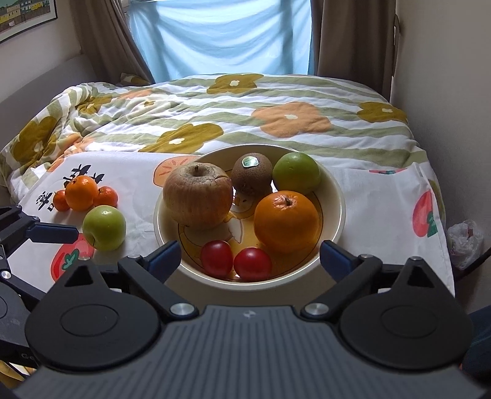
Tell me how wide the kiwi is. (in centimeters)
Approx. 4.6 cm.
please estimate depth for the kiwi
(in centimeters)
Approx. 25.4 cm.
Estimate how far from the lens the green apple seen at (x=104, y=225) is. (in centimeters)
Approx. 21.2 cm.
